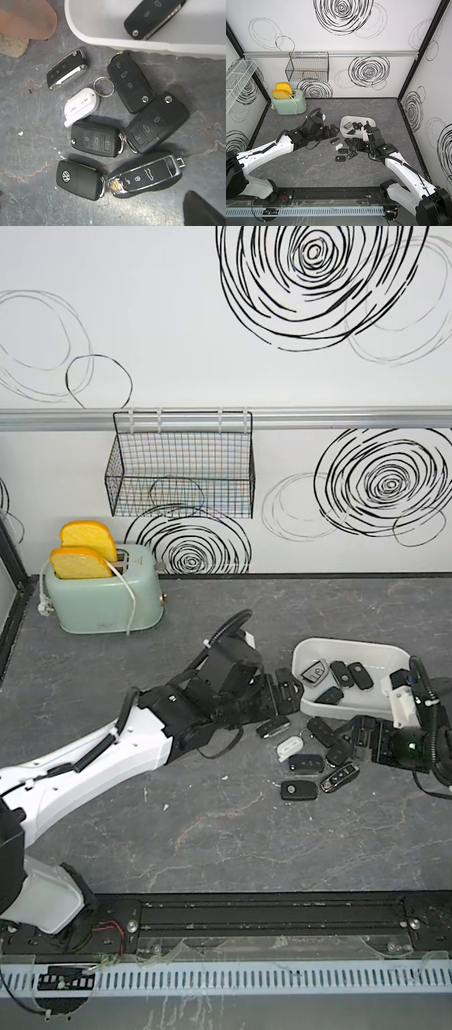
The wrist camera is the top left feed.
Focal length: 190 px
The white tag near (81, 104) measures 32 millimeters across.
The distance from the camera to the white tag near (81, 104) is 241 millimeters.
